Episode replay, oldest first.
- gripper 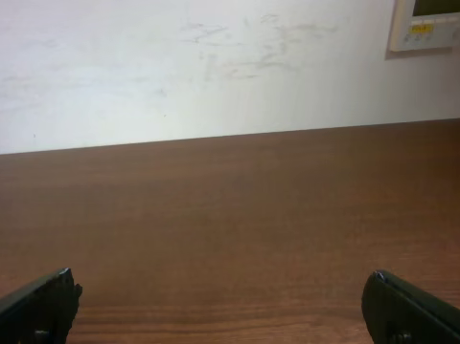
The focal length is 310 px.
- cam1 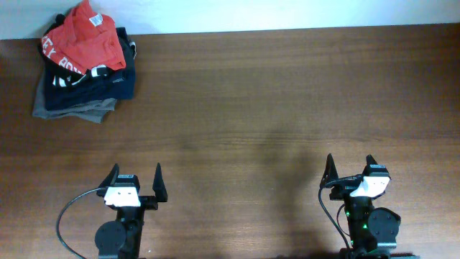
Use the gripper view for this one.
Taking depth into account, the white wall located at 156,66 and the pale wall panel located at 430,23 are 0.478m apart.
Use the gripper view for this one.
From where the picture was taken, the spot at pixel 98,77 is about 0.556m away.
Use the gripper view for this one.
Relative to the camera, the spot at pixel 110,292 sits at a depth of 0.303m.
